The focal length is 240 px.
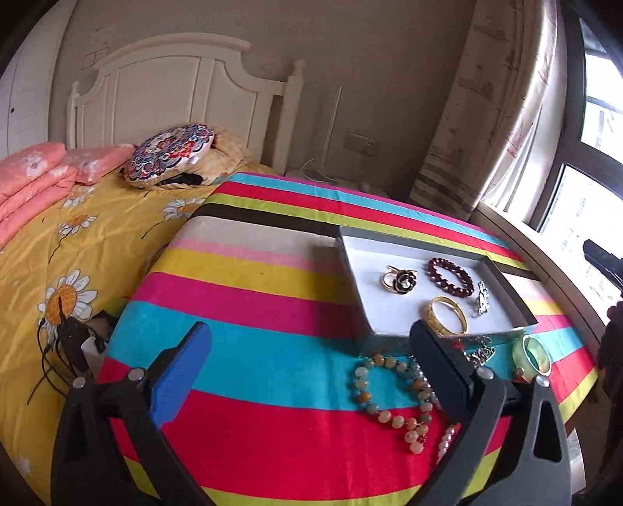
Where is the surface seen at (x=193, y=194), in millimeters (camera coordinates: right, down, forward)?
(-402, -213, 738)

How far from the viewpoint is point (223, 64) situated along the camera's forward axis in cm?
79.7

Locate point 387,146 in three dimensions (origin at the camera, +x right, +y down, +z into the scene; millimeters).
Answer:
(395, -567, 1098)

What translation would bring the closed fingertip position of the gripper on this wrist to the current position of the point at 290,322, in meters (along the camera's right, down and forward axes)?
(-0.017, 0.023, 0.075)

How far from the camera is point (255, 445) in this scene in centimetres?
11.2

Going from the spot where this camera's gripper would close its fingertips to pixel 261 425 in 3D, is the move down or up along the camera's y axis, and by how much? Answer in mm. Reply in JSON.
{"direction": "down", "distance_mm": 75}

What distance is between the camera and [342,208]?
17.55 inches

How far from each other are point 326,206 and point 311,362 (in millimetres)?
322

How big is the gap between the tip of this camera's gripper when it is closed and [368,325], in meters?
0.065

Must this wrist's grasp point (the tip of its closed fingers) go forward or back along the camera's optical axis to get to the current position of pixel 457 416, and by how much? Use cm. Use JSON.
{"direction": "back", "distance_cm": 7.5}

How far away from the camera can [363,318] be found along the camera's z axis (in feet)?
0.595

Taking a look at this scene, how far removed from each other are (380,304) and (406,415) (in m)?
0.123

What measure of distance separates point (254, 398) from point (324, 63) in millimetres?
1236

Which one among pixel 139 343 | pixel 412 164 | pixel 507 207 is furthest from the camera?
pixel 412 164

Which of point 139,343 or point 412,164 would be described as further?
point 412,164

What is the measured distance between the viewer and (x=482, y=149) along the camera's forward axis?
691mm

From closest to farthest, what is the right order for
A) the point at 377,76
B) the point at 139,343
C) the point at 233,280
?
the point at 139,343, the point at 233,280, the point at 377,76

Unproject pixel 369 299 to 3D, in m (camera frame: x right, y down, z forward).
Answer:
(0.063, 0.045, 0.247)

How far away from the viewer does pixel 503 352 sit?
0.210m

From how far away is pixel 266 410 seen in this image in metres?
0.136

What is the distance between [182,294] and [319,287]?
0.139 m

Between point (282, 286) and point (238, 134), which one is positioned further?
point (238, 134)

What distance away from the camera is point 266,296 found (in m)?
0.225

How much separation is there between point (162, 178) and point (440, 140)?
111.3cm

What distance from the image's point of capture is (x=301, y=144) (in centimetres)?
108.8

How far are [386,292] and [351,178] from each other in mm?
1046

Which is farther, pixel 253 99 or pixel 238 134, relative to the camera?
pixel 238 134
